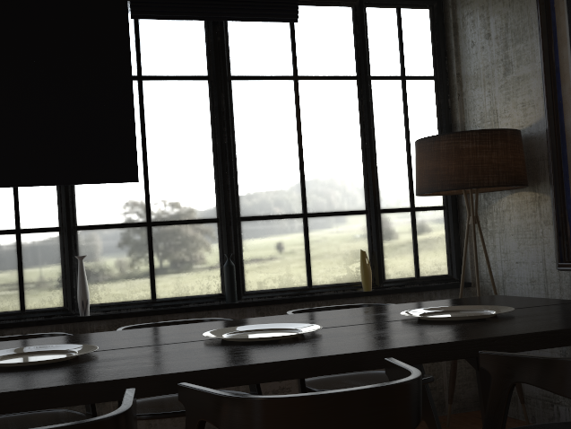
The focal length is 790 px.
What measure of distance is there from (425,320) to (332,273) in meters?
2.31

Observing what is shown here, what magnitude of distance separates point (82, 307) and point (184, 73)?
1.82 m

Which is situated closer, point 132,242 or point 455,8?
point 132,242

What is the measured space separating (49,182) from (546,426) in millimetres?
3453

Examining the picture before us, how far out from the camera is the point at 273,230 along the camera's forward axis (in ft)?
19.3

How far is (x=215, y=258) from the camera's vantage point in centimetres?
571

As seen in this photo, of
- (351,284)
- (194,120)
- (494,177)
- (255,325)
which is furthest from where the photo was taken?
(351,284)

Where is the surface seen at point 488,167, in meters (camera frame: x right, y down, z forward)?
(1.32, -0.31, 5.29)

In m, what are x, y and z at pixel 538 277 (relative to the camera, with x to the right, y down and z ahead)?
(1.75, 0.44, 5.67)

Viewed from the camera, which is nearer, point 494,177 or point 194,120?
point 494,177

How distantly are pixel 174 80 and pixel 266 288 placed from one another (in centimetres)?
165

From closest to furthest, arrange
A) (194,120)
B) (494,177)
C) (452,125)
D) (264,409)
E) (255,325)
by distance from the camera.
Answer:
(264,409) → (255,325) → (494,177) → (194,120) → (452,125)

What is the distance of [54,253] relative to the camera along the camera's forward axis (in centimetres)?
529

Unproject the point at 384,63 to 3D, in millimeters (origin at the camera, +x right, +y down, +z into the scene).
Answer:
(772, -1178, 6297)

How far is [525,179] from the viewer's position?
5464 millimetres

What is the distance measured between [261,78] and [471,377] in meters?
2.83

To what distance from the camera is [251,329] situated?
12.1 ft

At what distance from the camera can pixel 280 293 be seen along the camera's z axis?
585 cm

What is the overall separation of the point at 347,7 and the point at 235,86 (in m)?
1.13

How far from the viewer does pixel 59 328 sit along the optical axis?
204 inches

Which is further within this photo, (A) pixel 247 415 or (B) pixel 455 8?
(B) pixel 455 8

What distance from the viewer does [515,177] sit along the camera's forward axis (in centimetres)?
536

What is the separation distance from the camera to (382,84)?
628 centimetres
